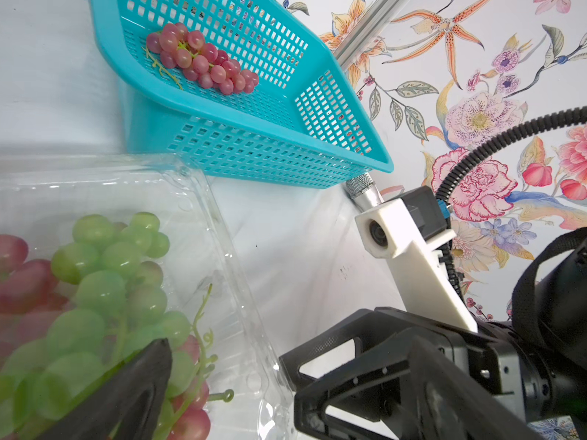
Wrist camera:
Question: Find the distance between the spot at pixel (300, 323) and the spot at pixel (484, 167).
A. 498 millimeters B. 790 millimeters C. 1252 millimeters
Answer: A. 498 millimeters

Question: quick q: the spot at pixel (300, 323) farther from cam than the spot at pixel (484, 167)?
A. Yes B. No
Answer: B. No

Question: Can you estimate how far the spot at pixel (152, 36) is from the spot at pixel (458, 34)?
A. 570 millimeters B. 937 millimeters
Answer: A. 570 millimeters

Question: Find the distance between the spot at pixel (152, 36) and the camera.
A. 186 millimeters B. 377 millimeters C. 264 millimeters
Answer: C. 264 millimeters

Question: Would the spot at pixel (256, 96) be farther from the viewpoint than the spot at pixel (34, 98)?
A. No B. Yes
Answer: B. Yes

